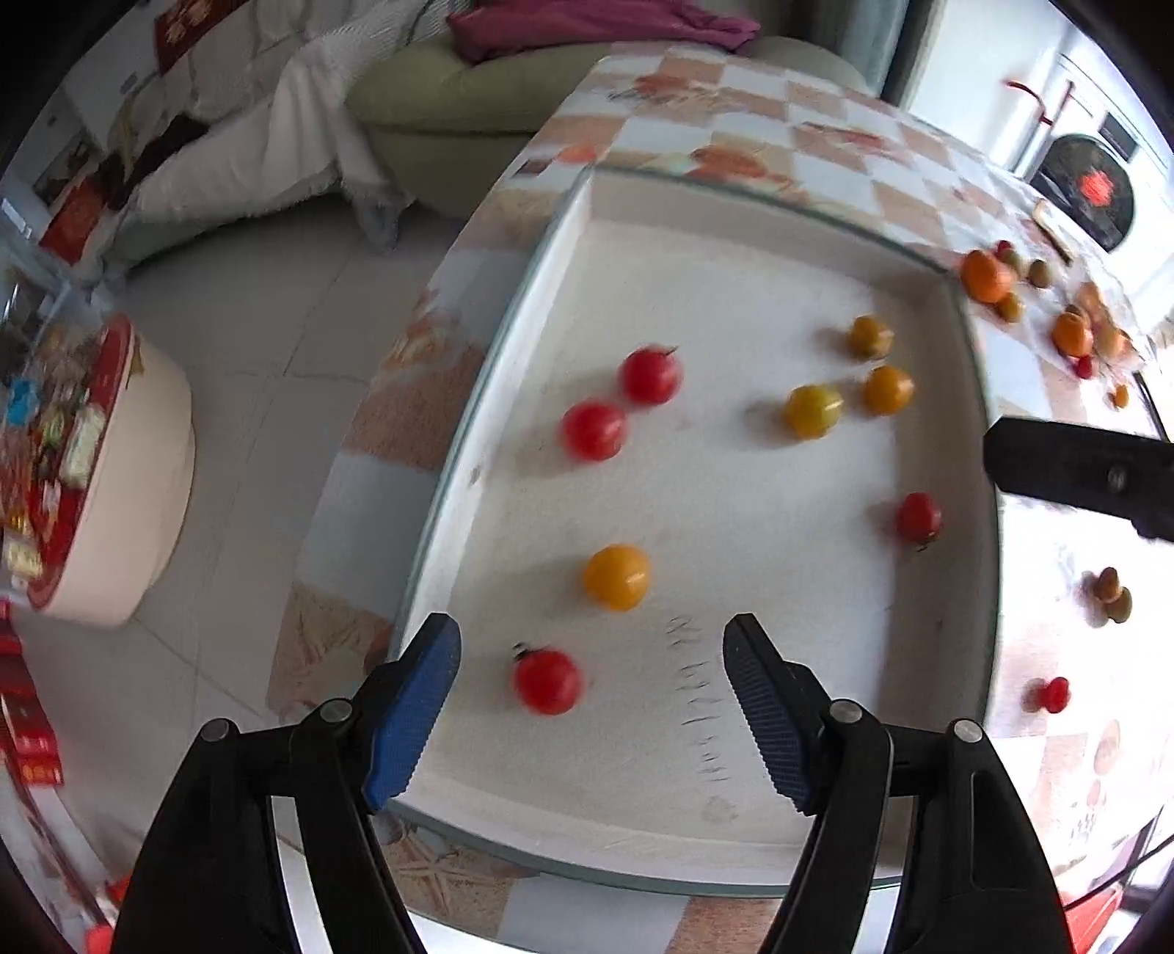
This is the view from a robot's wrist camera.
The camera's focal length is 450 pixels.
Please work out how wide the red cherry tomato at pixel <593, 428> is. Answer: 0.9 inches
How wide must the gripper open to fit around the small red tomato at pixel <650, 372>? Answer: 0.9 inches
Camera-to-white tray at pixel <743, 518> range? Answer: 6.3 inches
